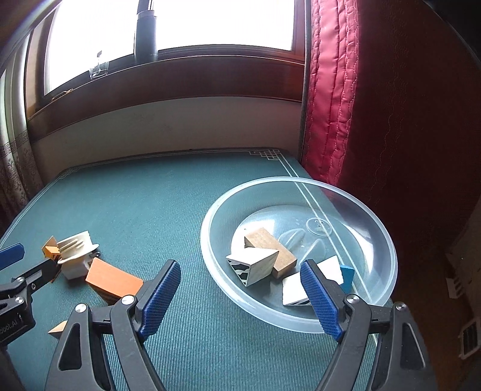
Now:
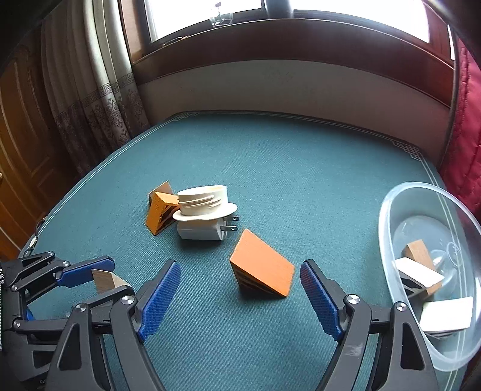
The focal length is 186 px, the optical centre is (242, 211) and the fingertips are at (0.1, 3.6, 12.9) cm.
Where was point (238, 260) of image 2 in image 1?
[93, 281]
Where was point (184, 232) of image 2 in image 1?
[68, 273]
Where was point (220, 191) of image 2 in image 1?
[82, 235]
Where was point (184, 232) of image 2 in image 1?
[68, 274]
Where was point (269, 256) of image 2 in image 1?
[118, 275]
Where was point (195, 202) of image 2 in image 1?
[66, 247]
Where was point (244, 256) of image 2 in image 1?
[97, 277]
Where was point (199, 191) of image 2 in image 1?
[70, 238]
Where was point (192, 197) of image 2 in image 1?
[64, 243]
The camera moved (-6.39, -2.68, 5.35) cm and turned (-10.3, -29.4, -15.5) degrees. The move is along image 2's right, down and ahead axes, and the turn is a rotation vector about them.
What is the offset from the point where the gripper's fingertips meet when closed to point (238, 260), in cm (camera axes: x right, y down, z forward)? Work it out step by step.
Same point in image 1: (93, 281)
Lens distortion: too large to triangulate
Estimated depth ≈ 11.9 cm
Right of the camera = (x - centre x) · depth / focal length = (238 - 242) · 11.9 / 186 = -0.3 cm
Down from the camera = (y - centre y) · depth / focal length = (260 - 211) · 11.9 / 186 = 3.1 cm
From the fingertips = (right, down, depth) - fingertips = (-0.3, 3.1, 11.9) - (0.1, 3.6, 12.9) = (-0.4, -0.5, -1.0) cm
Would the fingertips close on that exact spot? yes
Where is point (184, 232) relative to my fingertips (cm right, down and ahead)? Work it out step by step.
Same point in image 1: (68, 273)
Lens distortion: too large to triangulate
Estimated depth ≈ 17.2 cm
Right of the camera = (x - centre x) · depth / focal length = (184 - 242) · 17.2 / 186 = -5.4 cm
Down from the camera = (y - centre y) · depth / focal length = (232 - 211) · 17.2 / 186 = 1.9 cm
From the fingertips = (right, down, depth) - fingertips = (-5.4, 1.9, 17.2) - (0.1, 3.6, 12.9) = (-5.5, -1.7, 4.3) cm
Would the fingertips close on that exact spot? no
